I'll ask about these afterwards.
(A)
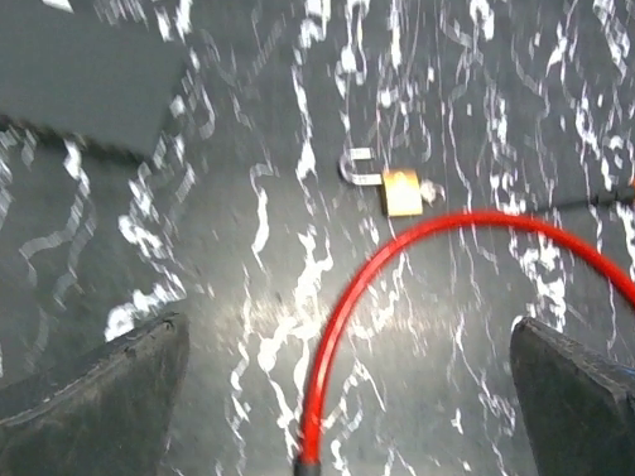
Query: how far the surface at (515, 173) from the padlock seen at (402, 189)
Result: The distance is about 0.123 m.
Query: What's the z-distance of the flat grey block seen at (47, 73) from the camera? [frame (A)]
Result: Approximately 0.411 m.
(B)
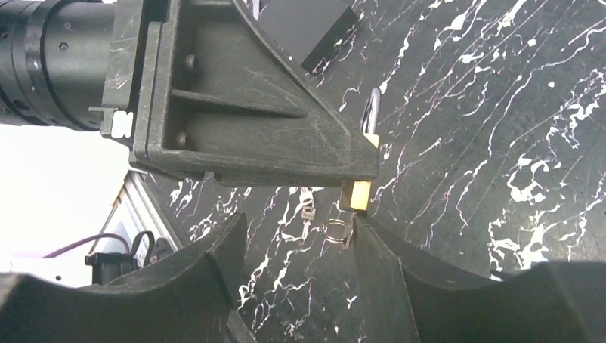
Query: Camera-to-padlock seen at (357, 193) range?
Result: It's 0.130 m away.
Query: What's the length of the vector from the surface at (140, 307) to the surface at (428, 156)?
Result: Best guess: 0.330 m.
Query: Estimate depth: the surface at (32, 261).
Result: Close to 0.378 m.
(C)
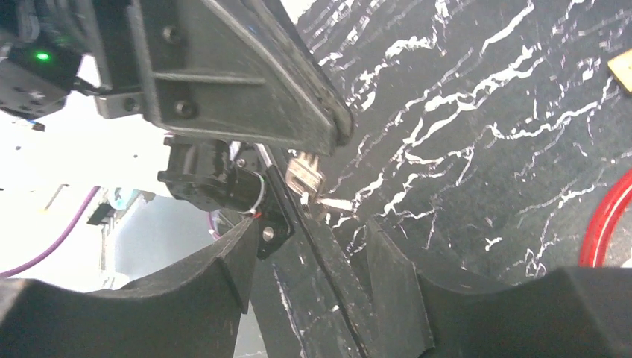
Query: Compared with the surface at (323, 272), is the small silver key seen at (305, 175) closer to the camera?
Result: yes
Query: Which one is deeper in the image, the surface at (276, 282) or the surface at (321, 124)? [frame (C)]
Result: My answer is the surface at (276, 282).
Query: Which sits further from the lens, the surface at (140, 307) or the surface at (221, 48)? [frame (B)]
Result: The surface at (221, 48), it's more distant.
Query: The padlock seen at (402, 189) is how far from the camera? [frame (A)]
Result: I'd estimate 0.458 m.
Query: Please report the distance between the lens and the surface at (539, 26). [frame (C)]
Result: I'd say 0.308 m.
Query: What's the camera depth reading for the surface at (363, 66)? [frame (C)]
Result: Looks like 0.439 m.
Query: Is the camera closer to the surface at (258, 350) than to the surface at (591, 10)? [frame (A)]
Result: yes
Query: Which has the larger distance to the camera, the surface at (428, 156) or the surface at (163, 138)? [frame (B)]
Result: The surface at (428, 156) sits farther back.
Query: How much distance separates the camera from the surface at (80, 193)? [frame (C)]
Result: Roughly 1.092 m.
